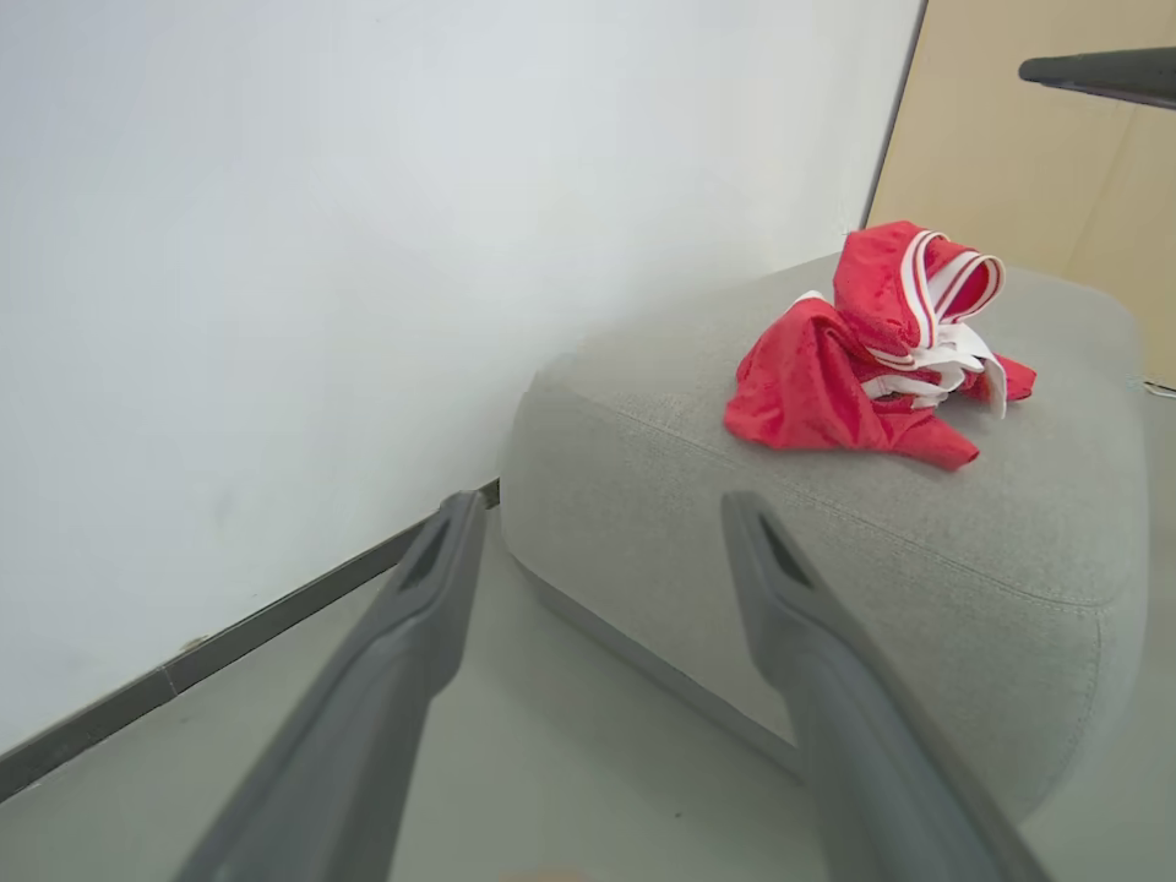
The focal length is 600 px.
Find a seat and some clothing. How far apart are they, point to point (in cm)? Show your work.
Seat: pixel (935, 553), depth ≈ 38.7 cm
Clothing: pixel (837, 380), depth ≈ 41.5 cm
Gap across the image ≈ 12.6 cm
Depth gap = 41.5 − 38.7 = 2.8 cm
Straight-line distance = √(gap across the image² + depth gap²) = √(12.6² + 2.8²) = 12.9 cm
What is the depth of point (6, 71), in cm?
34.7
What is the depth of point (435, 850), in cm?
48.7
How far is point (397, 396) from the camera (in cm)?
68.9
